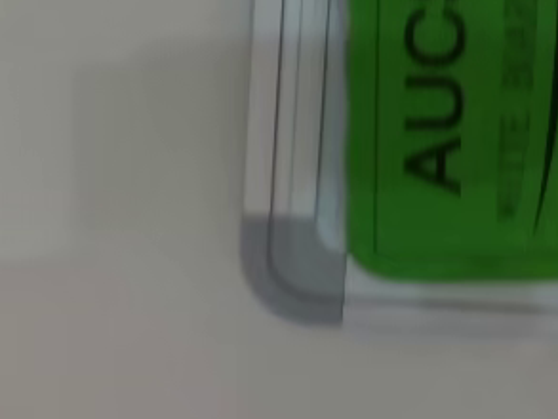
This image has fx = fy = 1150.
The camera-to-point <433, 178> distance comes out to 264 millimeters.
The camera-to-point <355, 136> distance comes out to 264 millimeters.
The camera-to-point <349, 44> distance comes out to 261 millimeters.
